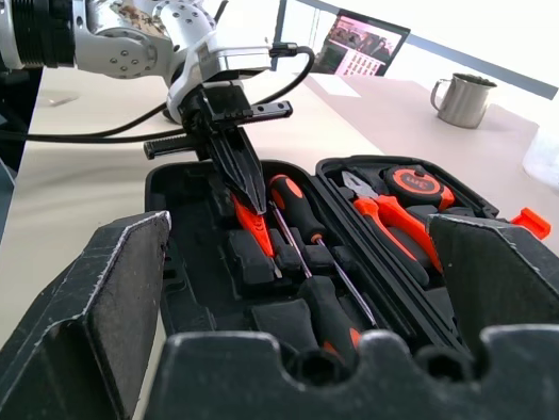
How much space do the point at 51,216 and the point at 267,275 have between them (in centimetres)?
17.3

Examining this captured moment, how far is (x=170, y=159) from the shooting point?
1.343ft

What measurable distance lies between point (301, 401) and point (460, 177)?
510 millimetres

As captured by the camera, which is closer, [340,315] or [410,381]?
[410,381]

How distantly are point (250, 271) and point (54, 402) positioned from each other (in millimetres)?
207

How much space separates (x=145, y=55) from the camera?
337 millimetres

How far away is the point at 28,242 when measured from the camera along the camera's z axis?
0.936 ft

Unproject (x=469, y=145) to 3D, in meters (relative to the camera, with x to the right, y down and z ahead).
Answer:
(0.271, -0.093, 0.604)

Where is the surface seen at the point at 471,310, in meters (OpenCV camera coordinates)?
(0.039, 0.020, 0.085)

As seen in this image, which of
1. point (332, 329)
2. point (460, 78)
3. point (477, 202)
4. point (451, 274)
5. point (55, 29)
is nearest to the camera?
point (451, 274)

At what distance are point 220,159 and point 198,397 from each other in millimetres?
278

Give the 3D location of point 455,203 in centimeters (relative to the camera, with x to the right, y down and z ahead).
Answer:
(16.3, -0.7, 39.3)

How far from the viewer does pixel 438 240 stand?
101 millimetres

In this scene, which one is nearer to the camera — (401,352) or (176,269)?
(401,352)

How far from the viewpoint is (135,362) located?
74mm

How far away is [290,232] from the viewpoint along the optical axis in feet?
1.004

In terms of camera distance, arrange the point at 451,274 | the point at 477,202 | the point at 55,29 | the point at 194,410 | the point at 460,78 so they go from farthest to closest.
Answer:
the point at 460,78 > the point at 477,202 > the point at 55,29 > the point at 451,274 > the point at 194,410

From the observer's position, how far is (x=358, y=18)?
3.560ft

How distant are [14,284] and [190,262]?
10.8 cm

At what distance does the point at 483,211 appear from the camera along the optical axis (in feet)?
1.220

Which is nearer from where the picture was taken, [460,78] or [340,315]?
[340,315]

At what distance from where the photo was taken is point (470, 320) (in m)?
0.085

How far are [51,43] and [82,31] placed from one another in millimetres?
25
